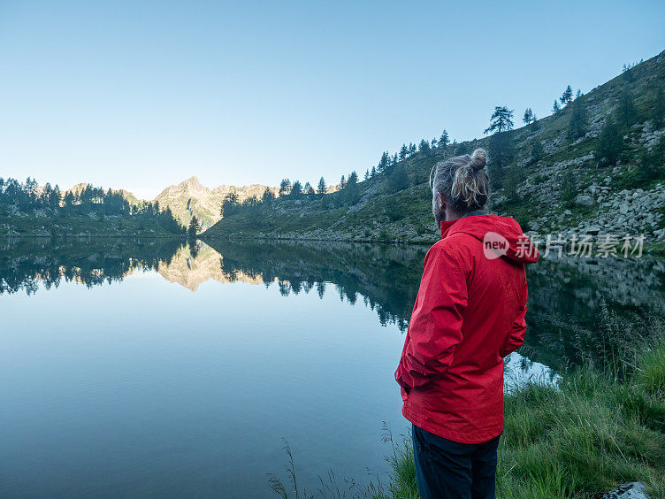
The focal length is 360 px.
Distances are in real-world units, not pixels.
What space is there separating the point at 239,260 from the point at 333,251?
18489mm

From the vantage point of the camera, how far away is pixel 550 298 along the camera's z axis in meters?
19.6

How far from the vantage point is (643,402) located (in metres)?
5.55

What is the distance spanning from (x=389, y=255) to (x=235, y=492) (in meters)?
45.7

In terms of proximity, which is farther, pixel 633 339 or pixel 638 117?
pixel 638 117

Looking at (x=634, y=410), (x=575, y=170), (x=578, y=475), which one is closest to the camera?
(x=578, y=475)

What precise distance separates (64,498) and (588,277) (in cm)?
3034

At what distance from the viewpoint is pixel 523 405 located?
23.2 feet

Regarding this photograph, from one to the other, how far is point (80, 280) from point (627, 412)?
33.0 m

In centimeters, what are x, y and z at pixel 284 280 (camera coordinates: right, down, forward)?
(-405, 255, 2985)

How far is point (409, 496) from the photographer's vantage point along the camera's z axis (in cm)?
451

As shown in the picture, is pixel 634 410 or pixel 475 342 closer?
pixel 475 342

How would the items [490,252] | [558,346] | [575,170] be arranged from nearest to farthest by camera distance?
1. [490,252]
2. [558,346]
3. [575,170]

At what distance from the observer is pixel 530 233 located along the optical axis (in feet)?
172

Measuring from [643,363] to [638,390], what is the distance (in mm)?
1960

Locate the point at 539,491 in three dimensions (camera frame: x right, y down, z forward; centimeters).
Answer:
(221, 258, 390)

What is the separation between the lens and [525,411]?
6.57 meters

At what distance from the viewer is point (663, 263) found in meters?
29.3

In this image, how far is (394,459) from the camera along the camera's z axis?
5774 mm

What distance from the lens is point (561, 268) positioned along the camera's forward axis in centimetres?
3177

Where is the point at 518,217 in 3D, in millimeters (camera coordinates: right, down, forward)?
(29916, -5192, 58264)

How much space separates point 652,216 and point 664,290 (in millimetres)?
27885

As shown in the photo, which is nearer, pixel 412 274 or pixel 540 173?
pixel 412 274
